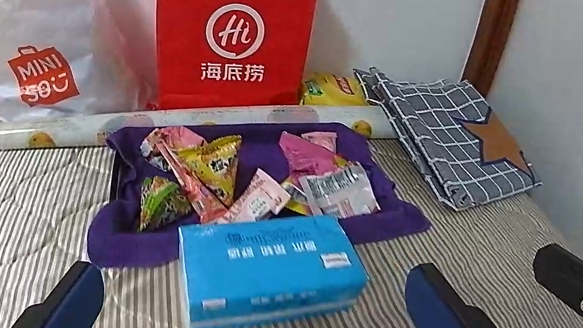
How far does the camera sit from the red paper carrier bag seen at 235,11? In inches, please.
It's about 19 in away.

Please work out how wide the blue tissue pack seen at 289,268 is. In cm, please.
9 cm, roughly.

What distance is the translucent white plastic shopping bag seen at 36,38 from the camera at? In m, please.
About 0.41 m from the camera.

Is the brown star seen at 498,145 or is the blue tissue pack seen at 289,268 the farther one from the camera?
The brown star, by depth.

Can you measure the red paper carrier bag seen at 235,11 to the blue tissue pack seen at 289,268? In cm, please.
It comes to 36 cm.

